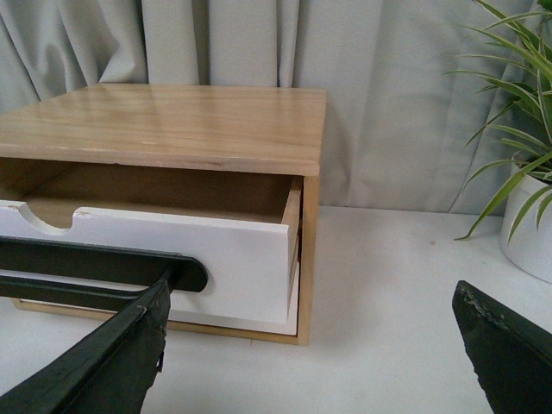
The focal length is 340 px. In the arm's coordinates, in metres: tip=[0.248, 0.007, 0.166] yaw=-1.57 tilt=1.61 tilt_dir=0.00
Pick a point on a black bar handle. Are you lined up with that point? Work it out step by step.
Black bar handle: at (96, 263)
Where the gripper would land if it went straight down: below the picture
Gap right in the picture: about -0.129 m
Gap up in the picture: about 0.107 m
Picture right, in the arm's axes = (cos(yaw), sin(yaw)) = (cos(-1.57), sin(-1.57)) = (0.001, -1.000)
Picture up, in the arm's axes = (-sin(yaw), cos(yaw)) = (1.000, 0.001)
Move = gap right * picture right + gap up * picture up = -0.129 * (0.001, -1.000) + 0.107 * (1.000, 0.001) = (0.107, 0.129) m
Target = tip + move = (0.248, 0.007) + (0.107, 0.129) = (0.355, 0.136) m
Length of the move = sqrt(0.107^2 + 0.129^2) = 0.168 m
Lined up (within 0.02 m)? 0.168 >= 0.02, so no
